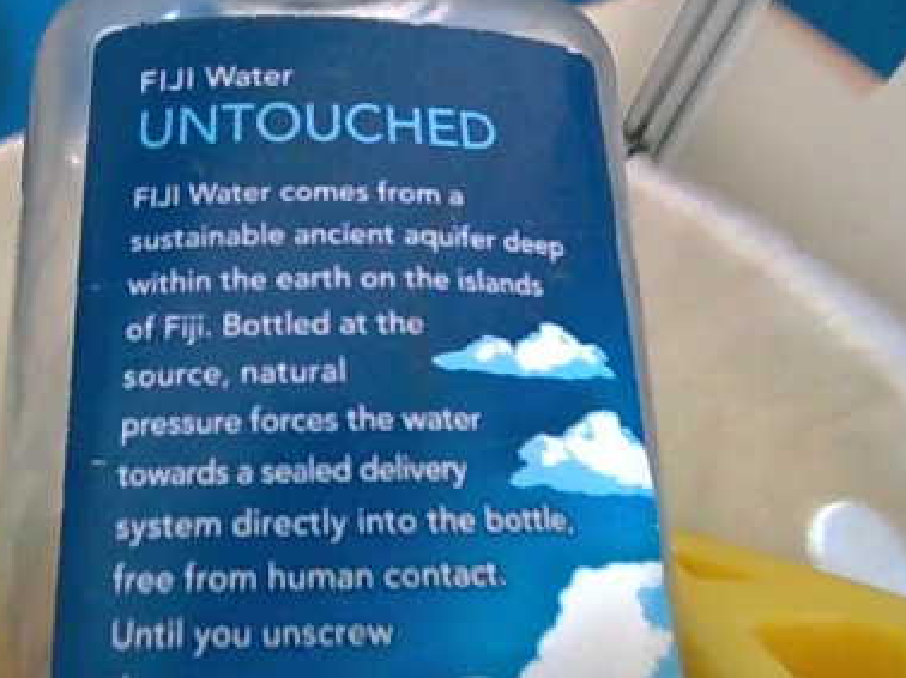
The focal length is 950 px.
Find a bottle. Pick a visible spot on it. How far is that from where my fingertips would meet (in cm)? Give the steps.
Where the fingertips would meet: pixel (331, 569), depth ~ 9.4 cm
Bottle: pixel (327, 521), depth ~ 5.8 cm
Ahead = object depth - fingertip depth = 5.8 - 9.4 = -3.6 cm
Right of the fingertips ~ -0.1 cm
Down from the fingertips ~ -1.6 cm
Distance = sqrt(ahead**2 + right**2 + down**2) = sqrt((-3.6)**2 + (-0.1)**2 + (-1.6)**2) = 3.9 cm
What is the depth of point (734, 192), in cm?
73.2
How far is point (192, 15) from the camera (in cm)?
7.0
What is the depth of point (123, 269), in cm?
6.4
